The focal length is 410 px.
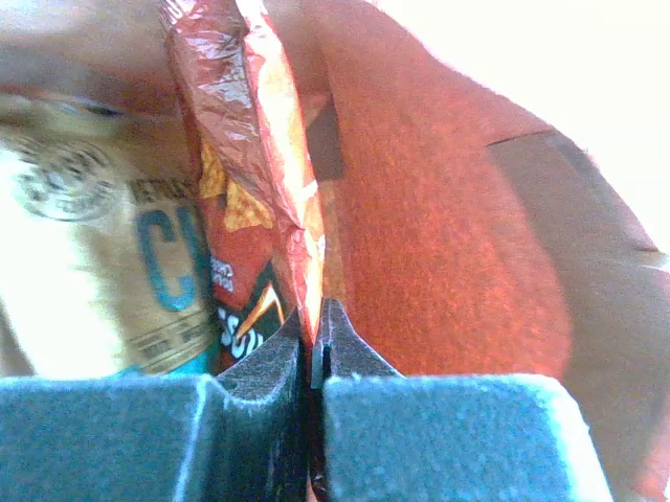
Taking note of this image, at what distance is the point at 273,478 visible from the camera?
6.1cm

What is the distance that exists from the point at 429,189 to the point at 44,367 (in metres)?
0.189

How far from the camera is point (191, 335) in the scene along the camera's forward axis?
21.4 centimetres

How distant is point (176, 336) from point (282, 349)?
134 millimetres

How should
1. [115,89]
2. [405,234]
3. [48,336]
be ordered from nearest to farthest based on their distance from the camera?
[48,336] → [115,89] → [405,234]

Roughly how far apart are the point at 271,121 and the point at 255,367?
0.061 meters

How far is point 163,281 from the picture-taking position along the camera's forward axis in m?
0.208

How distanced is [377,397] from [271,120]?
8.8 cm

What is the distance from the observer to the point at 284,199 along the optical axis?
0.352ft

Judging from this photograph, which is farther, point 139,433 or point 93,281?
point 93,281

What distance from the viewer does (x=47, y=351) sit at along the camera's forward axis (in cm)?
16.2

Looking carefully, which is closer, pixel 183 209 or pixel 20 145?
pixel 20 145

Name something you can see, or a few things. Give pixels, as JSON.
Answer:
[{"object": "red snack packet", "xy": [241, 136]}]

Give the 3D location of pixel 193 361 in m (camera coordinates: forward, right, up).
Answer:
(0.211, -0.074, -0.056)

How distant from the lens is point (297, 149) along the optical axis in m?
0.110

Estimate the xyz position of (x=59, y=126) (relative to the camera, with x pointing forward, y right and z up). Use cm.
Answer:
(18.5, -12.6, 5.8)

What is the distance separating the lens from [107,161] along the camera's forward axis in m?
0.197

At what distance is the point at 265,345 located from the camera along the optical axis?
9.7cm
